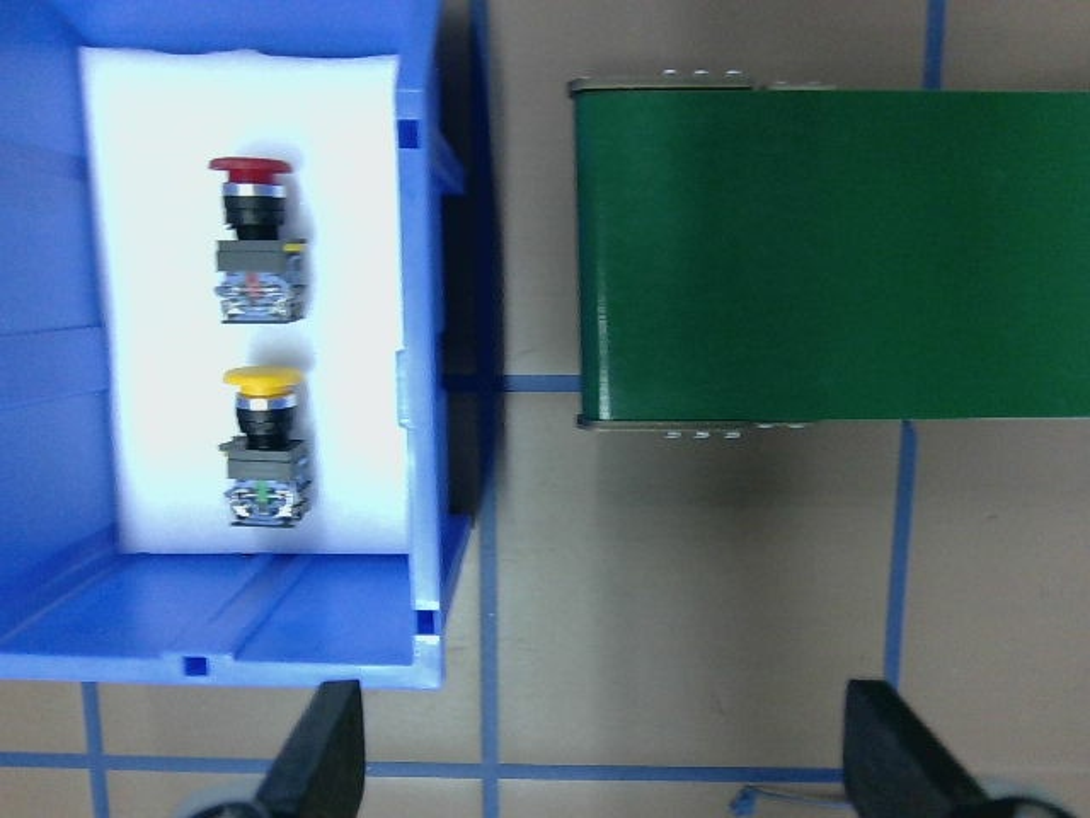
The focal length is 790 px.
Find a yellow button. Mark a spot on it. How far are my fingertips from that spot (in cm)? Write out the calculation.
Where the fingertips would meet: pixel (610, 695), depth ≈ 16.0 cm
Yellow button: pixel (259, 382), depth ≈ 38.5 cm
Forward = object depth − fingertip depth = 38.5 − 16.0 = 22.5 cm
Right of the fingertips ≈ -15.3 cm
Down from the fingertips ≈ -7.2 cm
Distance = √(forward² + right² + down²) = √(22.5² + (-15.3)² + (-7.2)²) = 28.1 cm
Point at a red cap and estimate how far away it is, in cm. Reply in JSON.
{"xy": [244, 169], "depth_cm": 36.5}
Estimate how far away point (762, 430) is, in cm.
44.8
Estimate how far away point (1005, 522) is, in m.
0.457
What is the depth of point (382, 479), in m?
0.419
